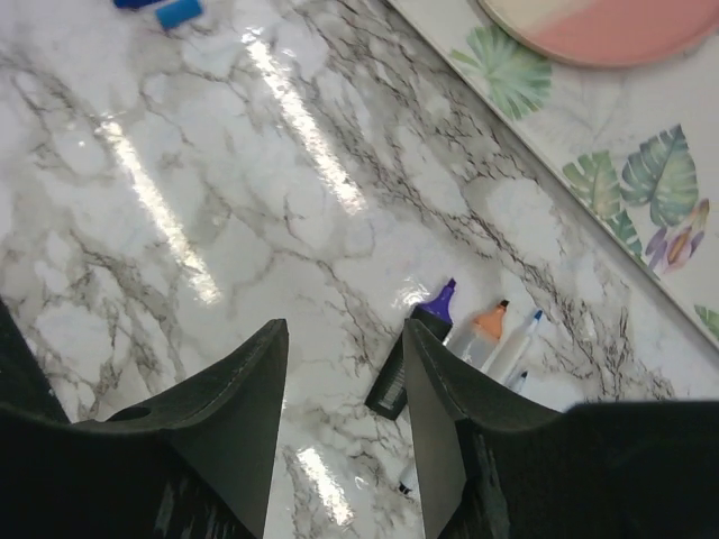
What is the Euclidean distance between the uncapped pens at (485, 328) and the spot at (342, 54)? A rough figure will do. 210 millimetres
farther from camera: the uncapped pens at (485, 328) than the spot at (70, 494)? Yep
How far is the spot at (301, 485) away from the spot at (356, 519)? A rough figure will do. 43 millimetres
Estimate how far from the lens the spot at (342, 54) is. A rough figure will do. 304 millimetres
What's the distance to the spot at (301, 485) from the camera position? A rough figure will do. 291 millimetres
Depth to the spot at (57, 313), please. A rough figure will do. 291 millimetres
What's the depth of the spot at (19, 100) in this frame? A rough figure will do. 296 millimetres
Tell me how far it is between the spot at (57, 313) and the spot at (19, 100). A rough figure will do. 147 millimetres
